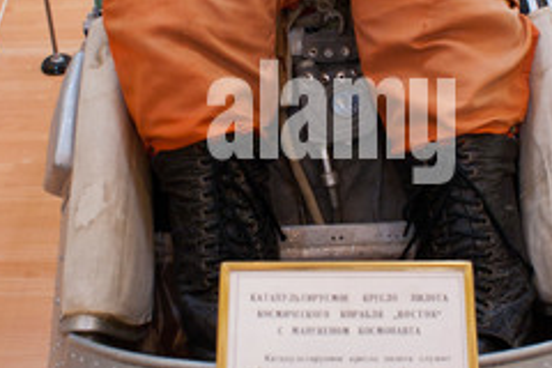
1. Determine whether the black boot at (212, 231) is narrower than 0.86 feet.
yes
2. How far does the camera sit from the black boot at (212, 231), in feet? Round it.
5 feet
